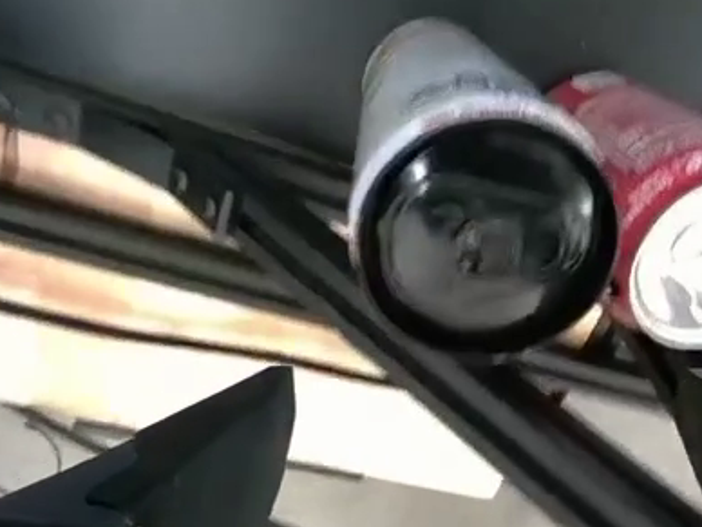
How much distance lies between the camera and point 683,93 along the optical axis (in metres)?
0.252

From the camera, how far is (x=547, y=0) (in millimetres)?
236

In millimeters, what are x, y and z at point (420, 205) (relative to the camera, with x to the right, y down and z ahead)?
(13, -11, 111)

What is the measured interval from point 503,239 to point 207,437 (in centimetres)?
6.7

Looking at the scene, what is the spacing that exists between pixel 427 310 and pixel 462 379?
0.153 feet

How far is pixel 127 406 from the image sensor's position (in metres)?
0.335

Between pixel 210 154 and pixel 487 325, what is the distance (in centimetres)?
14.6

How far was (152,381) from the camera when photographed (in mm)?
323

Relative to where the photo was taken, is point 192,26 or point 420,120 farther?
point 192,26

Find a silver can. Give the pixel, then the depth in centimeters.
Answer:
[478, 194], 10.9 centimeters

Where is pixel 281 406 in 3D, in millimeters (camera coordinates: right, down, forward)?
(-11, 24, 98)

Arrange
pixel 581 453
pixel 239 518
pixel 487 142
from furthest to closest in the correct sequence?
pixel 581 453, pixel 487 142, pixel 239 518

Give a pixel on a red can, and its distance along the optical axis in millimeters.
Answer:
[697, 230], 150 millimeters

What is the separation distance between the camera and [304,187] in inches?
10.21

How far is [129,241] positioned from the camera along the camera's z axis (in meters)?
0.275

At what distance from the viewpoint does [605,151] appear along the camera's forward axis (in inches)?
7.00

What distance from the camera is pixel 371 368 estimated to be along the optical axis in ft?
1.075

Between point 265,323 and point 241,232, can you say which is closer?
point 241,232

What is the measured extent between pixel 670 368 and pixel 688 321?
6.5cm
